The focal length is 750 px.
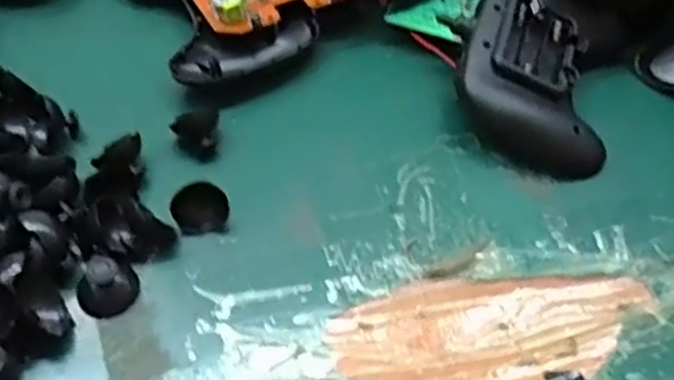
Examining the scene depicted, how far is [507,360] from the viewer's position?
0.33 metres

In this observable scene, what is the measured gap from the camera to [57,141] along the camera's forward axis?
1.232ft

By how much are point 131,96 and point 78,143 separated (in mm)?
44

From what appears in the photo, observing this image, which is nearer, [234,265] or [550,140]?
[234,265]

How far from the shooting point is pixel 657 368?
0.34 meters

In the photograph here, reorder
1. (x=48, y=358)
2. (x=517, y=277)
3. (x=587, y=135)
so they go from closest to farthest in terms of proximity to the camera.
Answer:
(x=48, y=358)
(x=517, y=277)
(x=587, y=135)

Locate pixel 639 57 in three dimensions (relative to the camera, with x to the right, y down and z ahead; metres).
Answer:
(0.180, -0.079, 0.443)

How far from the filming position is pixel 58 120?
37.2 cm

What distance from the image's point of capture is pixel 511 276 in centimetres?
35.9

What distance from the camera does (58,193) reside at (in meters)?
0.34

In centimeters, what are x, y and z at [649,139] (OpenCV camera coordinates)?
(17.3, -2.8, 41.4)

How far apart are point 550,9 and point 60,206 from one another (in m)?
0.28

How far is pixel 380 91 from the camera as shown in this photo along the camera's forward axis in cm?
42.5

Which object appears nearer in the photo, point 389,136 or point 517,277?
point 517,277

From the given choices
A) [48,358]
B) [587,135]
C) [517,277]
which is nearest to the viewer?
[48,358]

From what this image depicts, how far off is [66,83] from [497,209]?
0.25 m

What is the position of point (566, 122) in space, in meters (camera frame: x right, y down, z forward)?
(0.120, -0.035, 0.388)

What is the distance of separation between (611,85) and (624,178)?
65 mm

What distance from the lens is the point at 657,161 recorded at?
0.41m

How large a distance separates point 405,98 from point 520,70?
0.07m

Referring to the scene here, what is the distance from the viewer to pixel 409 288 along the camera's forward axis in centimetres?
35.1

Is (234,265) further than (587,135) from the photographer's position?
No

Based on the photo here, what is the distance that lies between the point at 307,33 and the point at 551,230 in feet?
0.57
